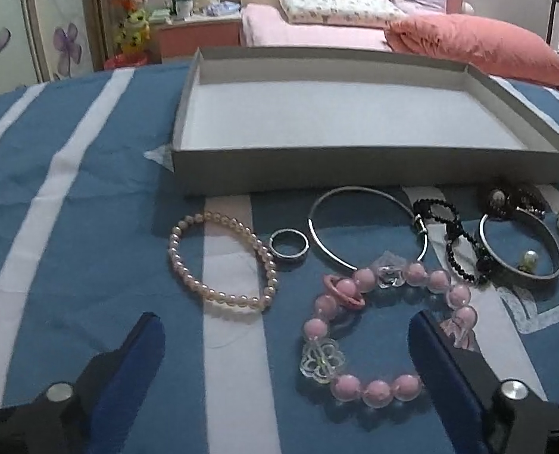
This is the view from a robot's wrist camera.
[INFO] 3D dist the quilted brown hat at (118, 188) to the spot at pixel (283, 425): Not in this picture.
[INFO] the spot at pixel (311, 177) camera distance: 0.22 metres.
[INFO] tray pixel: (367, 168)
[INFO] pixel of the bed: (349, 26)
